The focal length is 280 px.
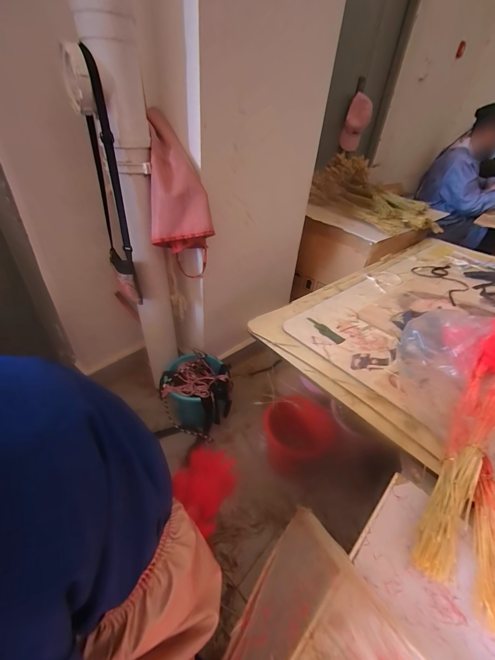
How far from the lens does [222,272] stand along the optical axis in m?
1.031

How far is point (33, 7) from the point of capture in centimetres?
44.2

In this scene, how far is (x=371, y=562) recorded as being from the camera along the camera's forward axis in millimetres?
352

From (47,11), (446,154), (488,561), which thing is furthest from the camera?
(446,154)

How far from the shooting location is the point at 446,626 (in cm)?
31.3

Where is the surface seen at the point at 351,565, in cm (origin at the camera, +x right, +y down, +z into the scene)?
(12.3, 28.1, 34.3)

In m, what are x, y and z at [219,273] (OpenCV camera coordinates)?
(-0.103, -0.212, 1.027)

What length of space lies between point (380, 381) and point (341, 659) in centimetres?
45.6

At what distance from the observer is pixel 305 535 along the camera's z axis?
14.33 inches

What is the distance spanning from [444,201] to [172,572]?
2088mm

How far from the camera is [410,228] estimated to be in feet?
3.846

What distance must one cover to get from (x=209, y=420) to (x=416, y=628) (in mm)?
748

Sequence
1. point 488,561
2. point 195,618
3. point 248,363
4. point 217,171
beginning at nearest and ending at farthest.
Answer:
point 195,618
point 488,561
point 217,171
point 248,363

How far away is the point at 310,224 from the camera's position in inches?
47.37

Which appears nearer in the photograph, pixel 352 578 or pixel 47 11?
pixel 352 578

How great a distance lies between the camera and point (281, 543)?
35.8cm

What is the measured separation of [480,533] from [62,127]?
3.710 ft

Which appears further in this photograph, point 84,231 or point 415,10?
point 415,10

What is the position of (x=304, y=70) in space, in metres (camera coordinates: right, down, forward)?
(0.197, -0.907, 0.974)

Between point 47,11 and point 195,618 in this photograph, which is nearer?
point 195,618

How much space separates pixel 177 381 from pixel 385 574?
28.64 inches

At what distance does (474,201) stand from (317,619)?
202.0 cm

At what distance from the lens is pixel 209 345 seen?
112.0 cm
